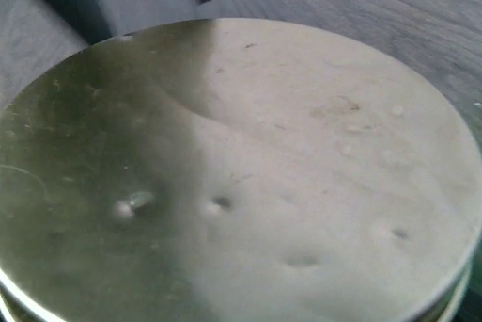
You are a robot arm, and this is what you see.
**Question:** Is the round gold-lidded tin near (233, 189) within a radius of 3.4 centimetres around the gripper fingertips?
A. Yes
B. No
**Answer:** B

